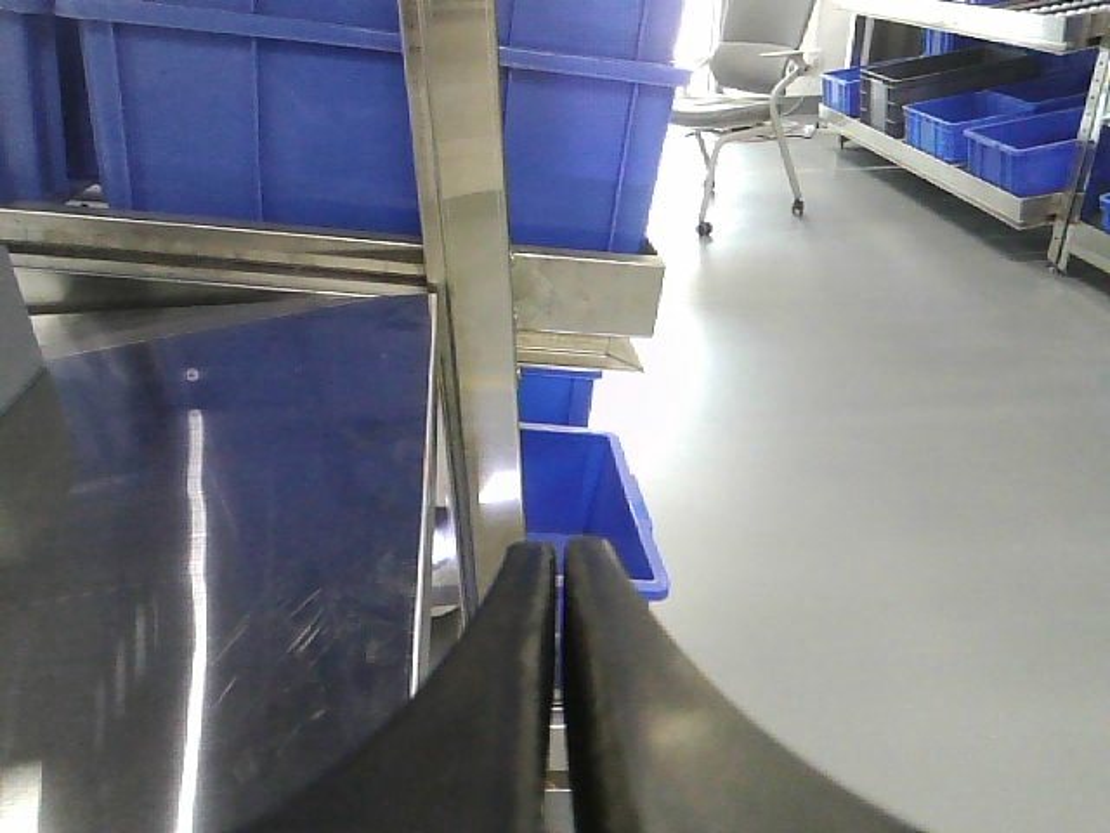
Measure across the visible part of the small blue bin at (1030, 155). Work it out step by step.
Physical size ≈ 35.7 cm
Edges: (968, 165), (1076, 148)
Size in the image = √((1076 − 968)² + (165 − 148)²) = 109 px
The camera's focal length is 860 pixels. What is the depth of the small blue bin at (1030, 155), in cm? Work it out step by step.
Distance from the camera = focal length × physical size ÷ size in the image = 860 × 35.7 ÷ 109 = 281.7 cm
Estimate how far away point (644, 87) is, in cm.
68.0
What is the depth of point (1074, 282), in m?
2.697
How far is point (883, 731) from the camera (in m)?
1.201
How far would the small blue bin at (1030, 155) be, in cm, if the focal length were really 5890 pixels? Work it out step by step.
Distance from the camera = focal length × physical size ÷ size in the image = 5890 × 35.7 ÷ 109 = 1929.1 cm
